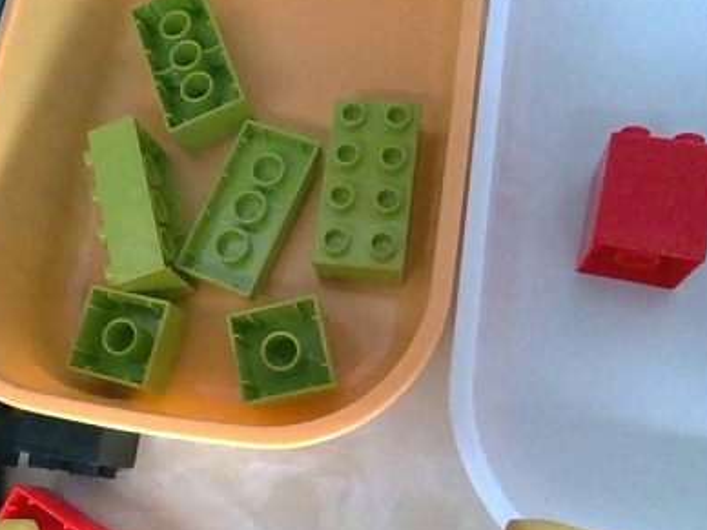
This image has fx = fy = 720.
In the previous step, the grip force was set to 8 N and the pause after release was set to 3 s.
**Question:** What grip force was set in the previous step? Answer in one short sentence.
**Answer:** The grip force was set to 8 N.

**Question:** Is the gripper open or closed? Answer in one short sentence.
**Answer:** The gripper is open.

**Question:** From this vantage point, how far off is the spot at (604,286)? (Unit: centimetres) Return JSON.
**Answer:** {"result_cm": 25.5}

**Question:** From the camera's viewpoint, is the white tub at (560,370) closer in than the spot at (418,345)? Return JSON.
**Answer:** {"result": false}

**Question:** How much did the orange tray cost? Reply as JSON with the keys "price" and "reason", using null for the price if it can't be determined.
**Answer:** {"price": null, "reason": "The price can't be told from the photo."}

**Question:** The spot at (101,88) is how far from the camera? (Unit: centimetres) Return JSON.
**Answer:** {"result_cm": 29.4}

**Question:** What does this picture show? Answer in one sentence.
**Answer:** Green toy bricks lie in an orange tray next to a white tray holding a red brick, with a black brick and part of another red piece at the lower left.

